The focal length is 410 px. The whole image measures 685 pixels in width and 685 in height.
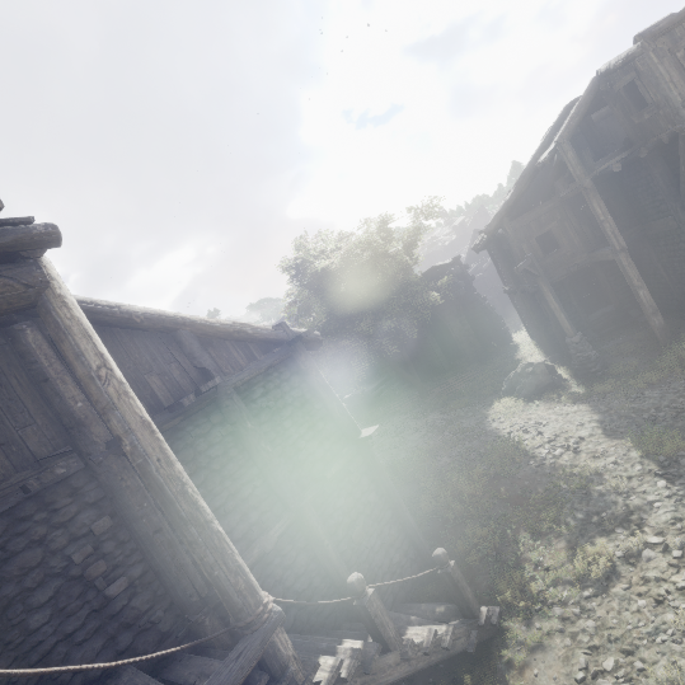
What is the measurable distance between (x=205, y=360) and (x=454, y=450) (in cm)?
1000

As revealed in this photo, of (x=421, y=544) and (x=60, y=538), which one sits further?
(x=421, y=544)

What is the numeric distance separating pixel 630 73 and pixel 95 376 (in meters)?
16.8

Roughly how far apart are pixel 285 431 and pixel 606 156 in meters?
14.5

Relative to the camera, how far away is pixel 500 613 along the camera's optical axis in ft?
26.1

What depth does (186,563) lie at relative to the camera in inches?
263

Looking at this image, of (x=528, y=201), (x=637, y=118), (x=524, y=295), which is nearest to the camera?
(x=637, y=118)

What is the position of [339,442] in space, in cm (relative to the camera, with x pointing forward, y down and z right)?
(994, 241, -5)

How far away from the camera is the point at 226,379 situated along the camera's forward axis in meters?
8.49

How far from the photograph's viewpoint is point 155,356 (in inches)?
305

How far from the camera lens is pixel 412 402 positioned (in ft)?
78.1

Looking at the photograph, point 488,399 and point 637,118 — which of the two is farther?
point 488,399

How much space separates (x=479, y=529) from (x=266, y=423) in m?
6.00

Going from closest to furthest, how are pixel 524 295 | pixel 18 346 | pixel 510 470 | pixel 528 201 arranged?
pixel 18 346, pixel 510 470, pixel 524 295, pixel 528 201

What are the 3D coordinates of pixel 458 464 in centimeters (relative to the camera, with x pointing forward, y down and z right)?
(1367, 403, 385)

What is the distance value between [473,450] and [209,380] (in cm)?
940

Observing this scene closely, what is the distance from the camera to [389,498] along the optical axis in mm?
10279

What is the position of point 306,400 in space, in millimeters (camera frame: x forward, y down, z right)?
(9788, 1383, -842)

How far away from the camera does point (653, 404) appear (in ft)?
38.1

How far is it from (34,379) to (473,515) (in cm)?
1011

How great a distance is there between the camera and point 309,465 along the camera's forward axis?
9.07 m

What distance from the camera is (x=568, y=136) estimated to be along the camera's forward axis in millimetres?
14158
